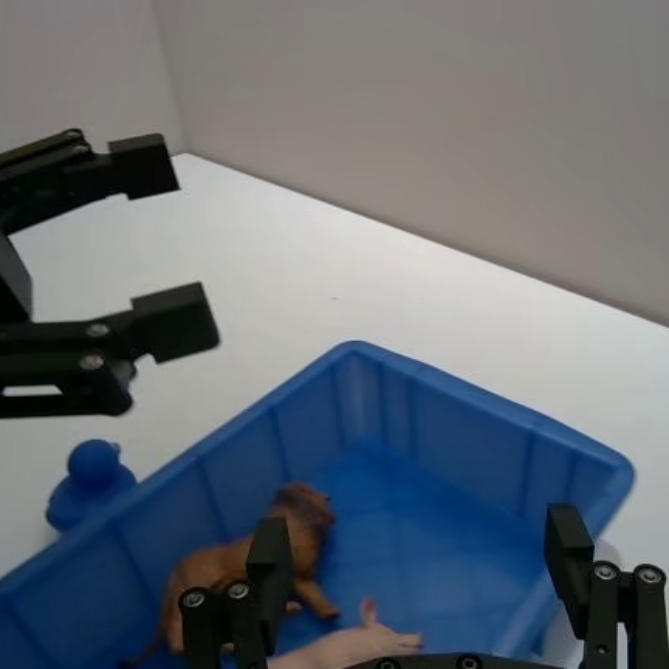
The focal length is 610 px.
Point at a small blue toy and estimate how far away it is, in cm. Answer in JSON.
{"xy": [98, 476], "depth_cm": 33.0}
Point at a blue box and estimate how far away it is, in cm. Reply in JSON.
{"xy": [439, 471], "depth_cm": 35.8}
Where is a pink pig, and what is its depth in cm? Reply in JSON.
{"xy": [343, 649], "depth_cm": 25.5}
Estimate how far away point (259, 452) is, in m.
0.317
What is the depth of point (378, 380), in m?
0.351
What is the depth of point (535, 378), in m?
0.440
